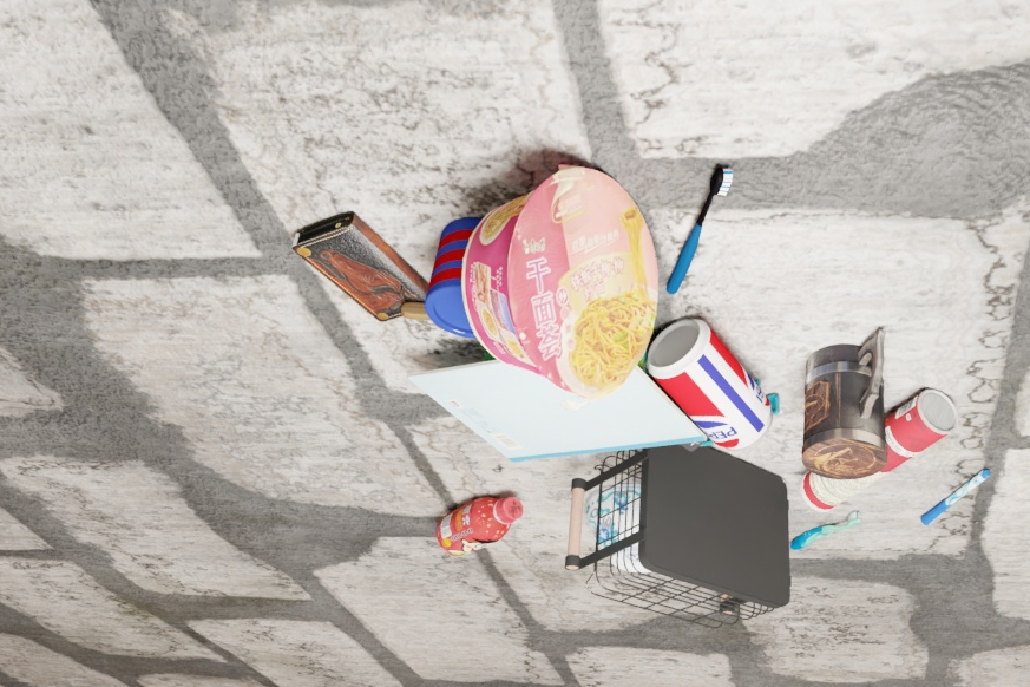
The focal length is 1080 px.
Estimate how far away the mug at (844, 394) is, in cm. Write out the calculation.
Edges: (844, 344), (844, 479)
True span parallel to the image plane ≈ 12.8 cm
Apparent span = 479 - 344 = 135 px
Distance from the camera = focal length * true span / apparent span = 1080 * 12.8 / 135 = 102.4 cm
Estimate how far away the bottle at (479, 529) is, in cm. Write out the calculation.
Edges: (437, 542), (521, 503)
True span parallel to the image plane ≈ 11.9 cm
Apparent span = sqrt((521 - 437)^2 + (542 - 503)^2) = 93 px
Distance from the camera = focal length * true span / apparent span = 1080 * 11.9 / 93 = 138.2 cm
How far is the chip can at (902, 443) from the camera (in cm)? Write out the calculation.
Edges: (805, 496), (952, 400)
True span parallel to the image plane ≈ 18.9 cm
Apparent span = sqrt((952 - 805)^2 + (496 - 400)^2) = 176 px
Distance from the camera = focal length * true span / apparent span = 1080 * 18.9 / 176 = 116.0 cm
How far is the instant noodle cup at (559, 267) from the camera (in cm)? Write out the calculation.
Edges: (585, 166), (585, 398)
True span parallel to the image plane ≈ 18.7 cm
Apparent span = 398 - 166 = 232 px
Distance from the camera = focal length * true span / apparent span = 1080 * 18.7 / 232 = 87.1 cm
